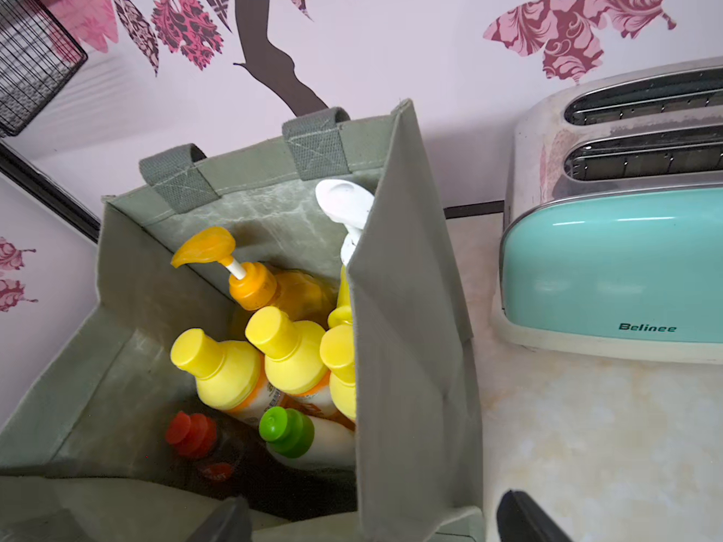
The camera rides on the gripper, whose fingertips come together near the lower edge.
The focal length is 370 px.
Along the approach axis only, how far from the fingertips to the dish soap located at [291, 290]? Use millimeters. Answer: ~237 millimeters
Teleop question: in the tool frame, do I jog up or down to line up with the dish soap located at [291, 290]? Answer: down
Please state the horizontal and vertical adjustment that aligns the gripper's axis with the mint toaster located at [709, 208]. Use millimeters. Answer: right by 216 millimeters, then up by 36 millimeters
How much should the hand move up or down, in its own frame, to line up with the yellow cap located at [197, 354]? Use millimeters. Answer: down by 57 millimeters
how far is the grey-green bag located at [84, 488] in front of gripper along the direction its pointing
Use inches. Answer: ~4 inches
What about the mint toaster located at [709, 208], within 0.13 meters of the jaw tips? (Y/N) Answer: N
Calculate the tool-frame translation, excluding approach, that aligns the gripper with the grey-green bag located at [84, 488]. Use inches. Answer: left by 7 inches, then down by 4 inches
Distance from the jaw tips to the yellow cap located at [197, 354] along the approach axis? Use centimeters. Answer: ~16 centimeters
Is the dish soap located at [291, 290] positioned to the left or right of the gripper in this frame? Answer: left
